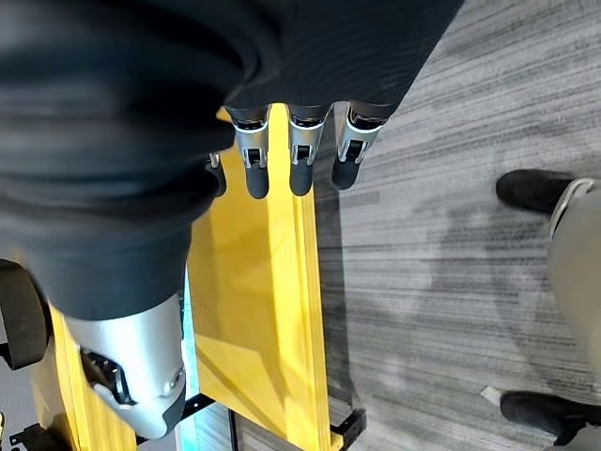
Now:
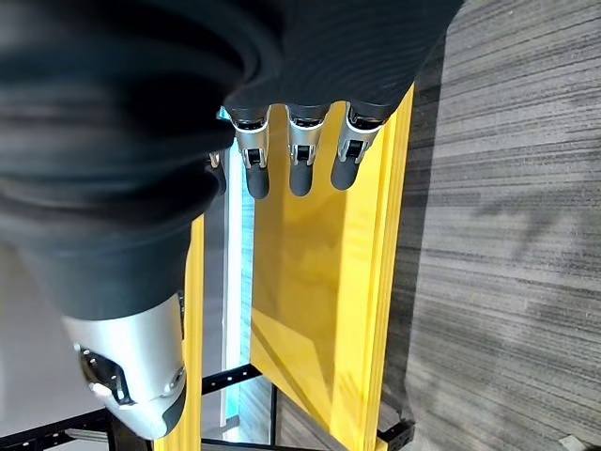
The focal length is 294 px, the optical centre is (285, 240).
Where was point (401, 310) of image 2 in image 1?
[335, 306]
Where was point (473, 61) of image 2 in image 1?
hidden
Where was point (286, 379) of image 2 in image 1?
[240, 399]
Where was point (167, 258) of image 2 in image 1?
on the gripper
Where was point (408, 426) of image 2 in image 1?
[359, 415]
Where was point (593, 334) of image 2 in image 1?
[485, 294]
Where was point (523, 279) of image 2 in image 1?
[425, 258]
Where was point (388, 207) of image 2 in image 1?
[304, 211]
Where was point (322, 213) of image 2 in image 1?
[249, 226]
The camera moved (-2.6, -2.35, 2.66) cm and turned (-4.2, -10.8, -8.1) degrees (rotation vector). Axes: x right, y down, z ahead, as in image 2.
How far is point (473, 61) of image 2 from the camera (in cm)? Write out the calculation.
Match in image 1: hidden, so can't triangulate
Estimated depth ~ 51.9 cm
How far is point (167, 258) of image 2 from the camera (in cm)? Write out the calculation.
Match in image 1: it moves with the camera, so can't triangulate
Estimated depth ~ 6.4 cm
